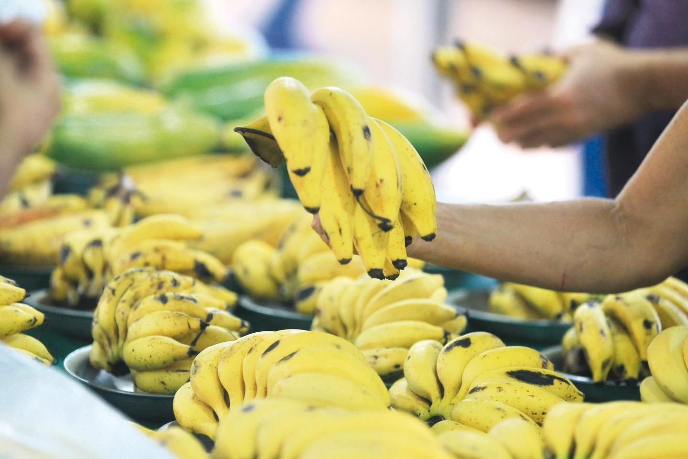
Input: please estimate depth for the banana near (327,366)
Use m. Format: JSON
Output: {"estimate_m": 0.935}
Input: Length of the bunch of bananas near (276,377) (longest side)? Use m. Format: JSON
Output: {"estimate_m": 0.183}
